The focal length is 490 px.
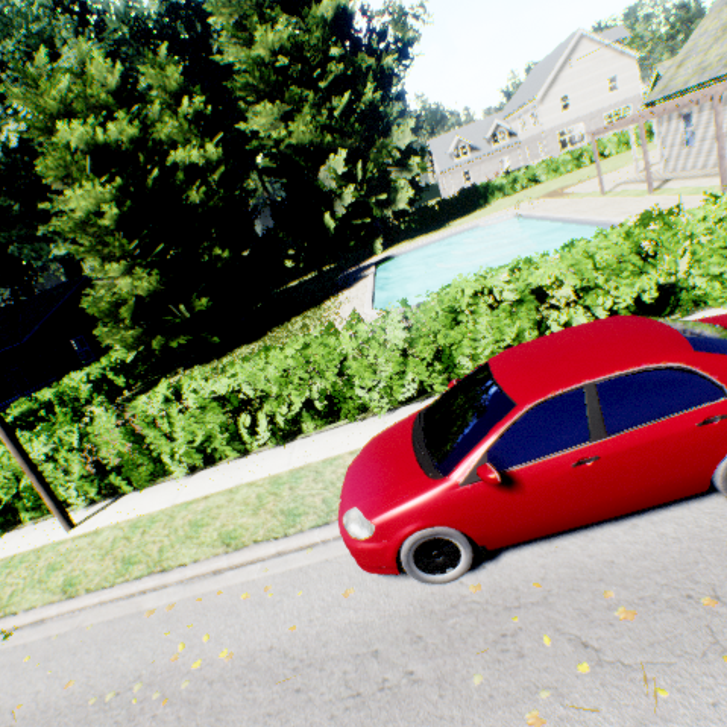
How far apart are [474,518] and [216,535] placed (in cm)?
425

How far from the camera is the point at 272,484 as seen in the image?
7913 millimetres

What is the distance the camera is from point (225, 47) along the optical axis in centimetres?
3774

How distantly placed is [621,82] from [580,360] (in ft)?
201

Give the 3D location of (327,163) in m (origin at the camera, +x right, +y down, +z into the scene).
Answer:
(-2.70, -14.80, 37.11)

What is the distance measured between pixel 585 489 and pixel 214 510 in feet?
18.8

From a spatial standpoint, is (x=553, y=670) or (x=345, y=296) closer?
(x=553, y=670)

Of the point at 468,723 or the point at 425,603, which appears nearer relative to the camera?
the point at 468,723

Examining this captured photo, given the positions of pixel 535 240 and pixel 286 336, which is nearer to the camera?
pixel 286 336

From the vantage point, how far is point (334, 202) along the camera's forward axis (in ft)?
125

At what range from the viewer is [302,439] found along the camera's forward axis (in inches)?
365

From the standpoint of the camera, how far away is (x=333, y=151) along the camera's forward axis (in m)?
37.8

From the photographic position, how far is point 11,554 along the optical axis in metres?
9.03

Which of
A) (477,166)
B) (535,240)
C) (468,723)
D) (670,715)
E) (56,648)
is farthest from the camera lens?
(477,166)

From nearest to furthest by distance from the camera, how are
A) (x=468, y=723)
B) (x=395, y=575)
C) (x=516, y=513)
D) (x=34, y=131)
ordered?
(x=468, y=723) → (x=516, y=513) → (x=395, y=575) → (x=34, y=131)

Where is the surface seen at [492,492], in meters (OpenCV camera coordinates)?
(1.19, 1.20, 4.41)

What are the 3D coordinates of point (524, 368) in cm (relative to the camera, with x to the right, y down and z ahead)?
(163, 6, 491)

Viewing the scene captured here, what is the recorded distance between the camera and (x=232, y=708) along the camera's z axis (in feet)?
14.0

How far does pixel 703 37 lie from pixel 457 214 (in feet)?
86.8

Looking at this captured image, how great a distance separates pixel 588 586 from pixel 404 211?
38.7 metres

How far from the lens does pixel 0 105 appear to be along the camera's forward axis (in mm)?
31412

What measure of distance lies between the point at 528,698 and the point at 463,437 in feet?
7.12

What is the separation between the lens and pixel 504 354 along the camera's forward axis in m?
5.47
